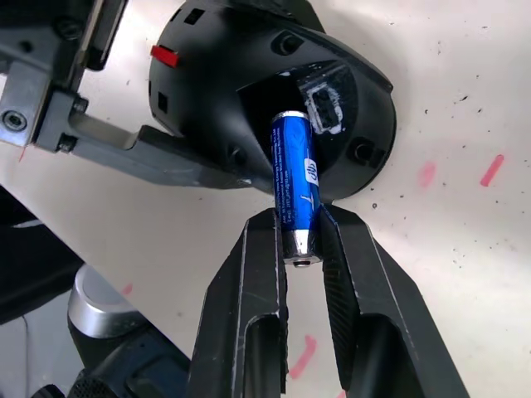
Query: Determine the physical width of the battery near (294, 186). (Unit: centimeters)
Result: I'd estimate 1.3 centimeters.
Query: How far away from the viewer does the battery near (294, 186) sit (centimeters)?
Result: The battery near (294, 186) sits about 9.6 centimeters away.
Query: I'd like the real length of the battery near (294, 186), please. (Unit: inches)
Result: Maybe 1.9 inches.
